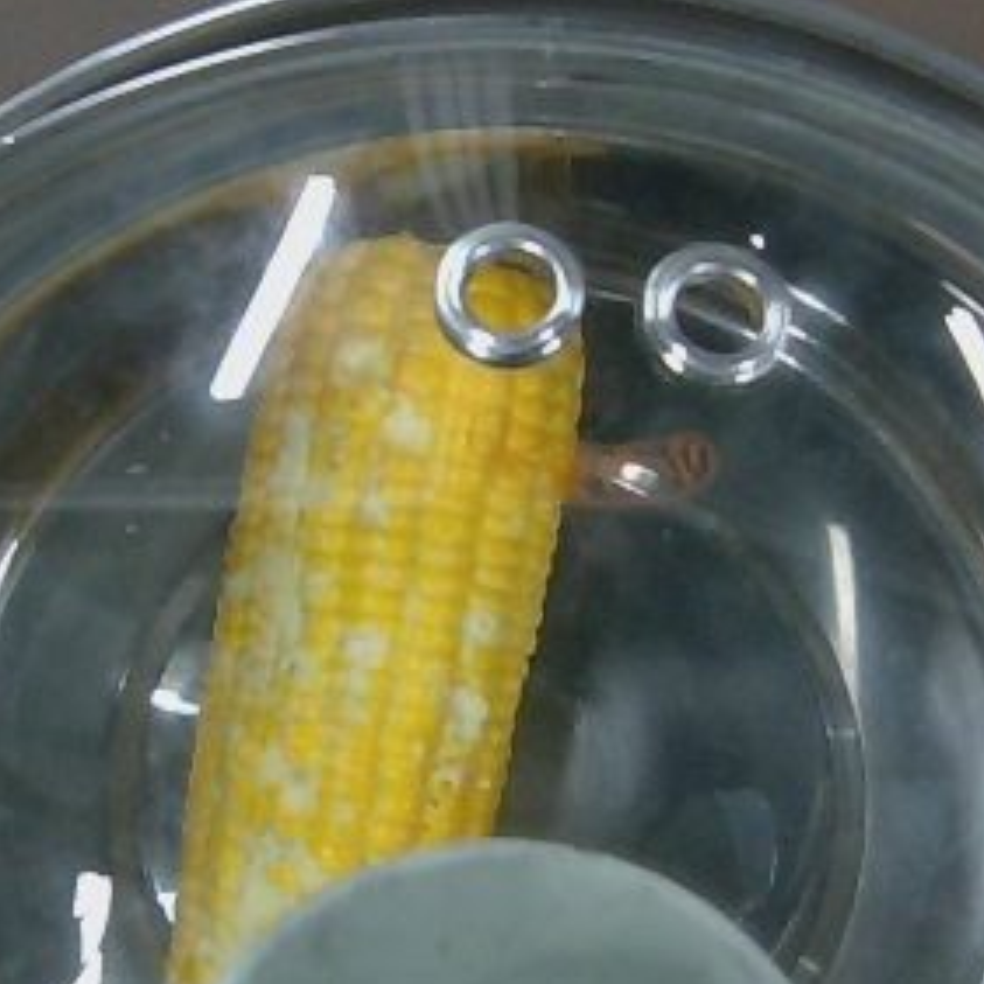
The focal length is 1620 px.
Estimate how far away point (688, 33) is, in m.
0.191
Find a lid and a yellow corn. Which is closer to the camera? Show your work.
Lid: pixel (957, 572), depth ≈ 25.2 cm
Yellow corn: pixel (404, 467), depth ≈ 22.8 cm
Comparison: 22.8 < 25.2
Closer: yellow corn
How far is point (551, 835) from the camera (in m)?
0.280
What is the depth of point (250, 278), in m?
0.218
